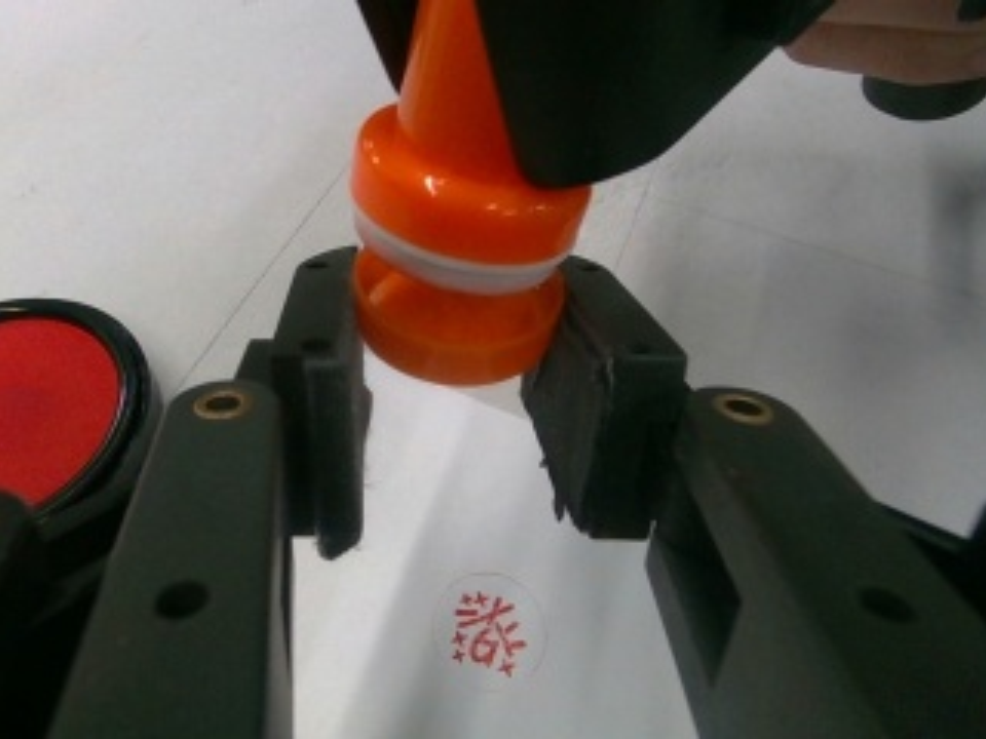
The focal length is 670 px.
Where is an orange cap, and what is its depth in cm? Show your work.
Position in the image: (466, 232)
Edge pixels: (354, 166), (579, 221)
Span in the image = sqrt((579 - 354)^2 + (221 - 166)^2) = 232 px
Physical span ≈ 2.7 cm
Depth = focal length * physical span / span in the image = 670 * 2.7 / 232 = 7.8 cm
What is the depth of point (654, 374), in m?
0.075
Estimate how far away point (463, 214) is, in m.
0.072
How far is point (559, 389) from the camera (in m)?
0.090
